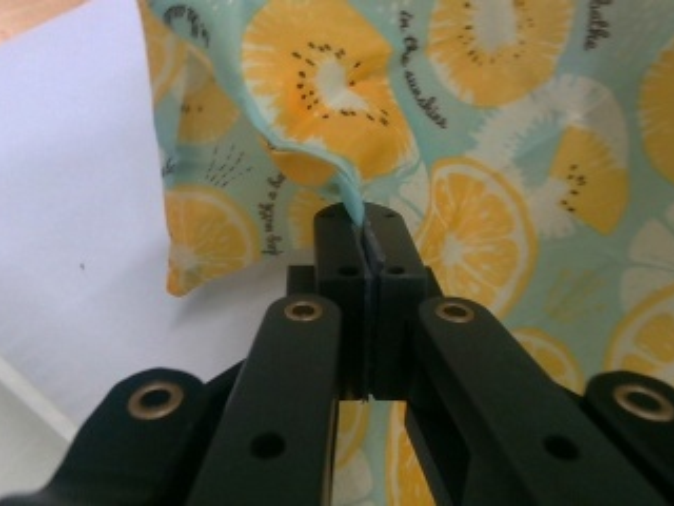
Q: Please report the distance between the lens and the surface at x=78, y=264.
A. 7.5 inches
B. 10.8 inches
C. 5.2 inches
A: A.
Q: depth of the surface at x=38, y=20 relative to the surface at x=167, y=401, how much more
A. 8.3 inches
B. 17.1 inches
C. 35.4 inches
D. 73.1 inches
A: A.
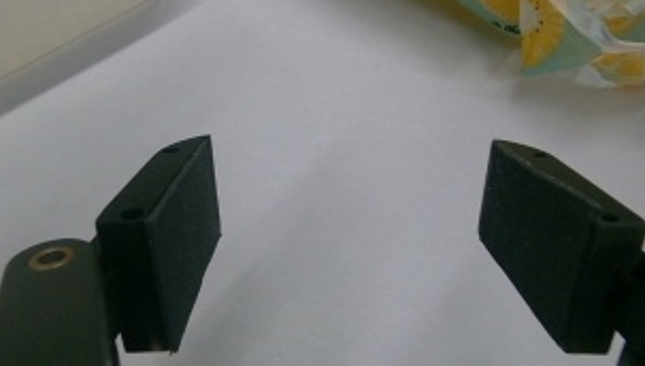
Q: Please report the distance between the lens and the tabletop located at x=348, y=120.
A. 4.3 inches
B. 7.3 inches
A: B.
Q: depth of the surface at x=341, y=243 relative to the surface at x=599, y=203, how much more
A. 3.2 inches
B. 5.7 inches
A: A.
